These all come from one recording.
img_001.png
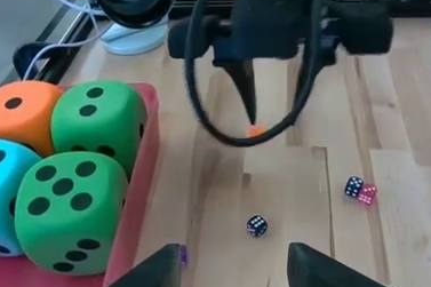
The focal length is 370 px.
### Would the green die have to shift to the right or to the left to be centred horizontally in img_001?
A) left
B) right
B

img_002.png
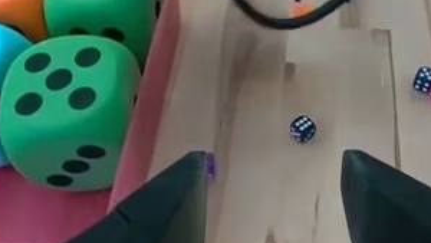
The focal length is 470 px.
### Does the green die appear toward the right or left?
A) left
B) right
A

